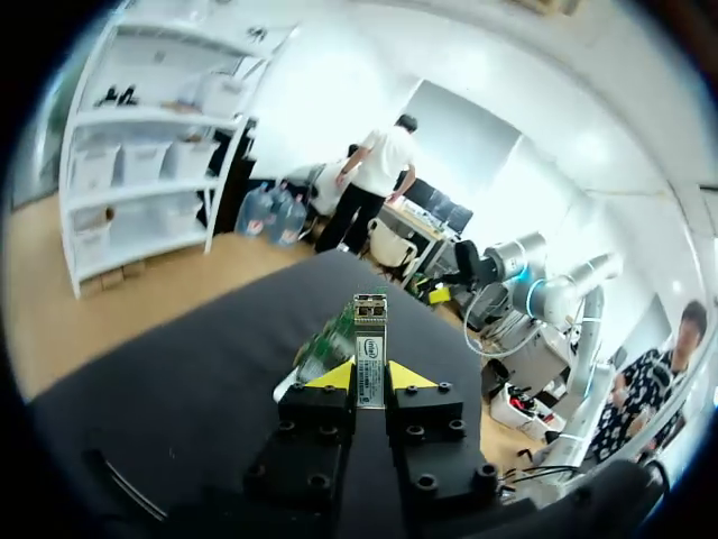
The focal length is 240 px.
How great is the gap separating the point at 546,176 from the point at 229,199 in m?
3.60

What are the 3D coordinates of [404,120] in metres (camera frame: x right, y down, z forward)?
(0.296, -1.322, 1.705)

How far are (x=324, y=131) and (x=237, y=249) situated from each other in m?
1.77

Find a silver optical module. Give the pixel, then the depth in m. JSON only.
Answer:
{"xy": [369, 326], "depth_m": 0.109}

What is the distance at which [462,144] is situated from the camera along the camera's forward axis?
262.4 centimetres

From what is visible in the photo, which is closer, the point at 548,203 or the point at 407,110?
the point at 548,203

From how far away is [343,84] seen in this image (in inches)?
82.04

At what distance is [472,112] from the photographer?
7.953 feet

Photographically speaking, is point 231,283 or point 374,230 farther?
point 374,230

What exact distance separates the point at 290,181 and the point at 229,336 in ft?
7.58

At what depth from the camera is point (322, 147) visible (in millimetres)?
2623

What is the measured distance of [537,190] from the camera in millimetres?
2369

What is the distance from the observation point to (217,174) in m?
1.31

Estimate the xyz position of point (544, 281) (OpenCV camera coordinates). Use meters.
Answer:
(0.431, 0.016, 0.467)

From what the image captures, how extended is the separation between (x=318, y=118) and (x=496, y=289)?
2987 millimetres

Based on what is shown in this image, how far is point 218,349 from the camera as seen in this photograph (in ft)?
1.12

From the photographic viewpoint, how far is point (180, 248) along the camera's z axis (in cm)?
136.1

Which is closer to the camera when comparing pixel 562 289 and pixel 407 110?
pixel 562 289
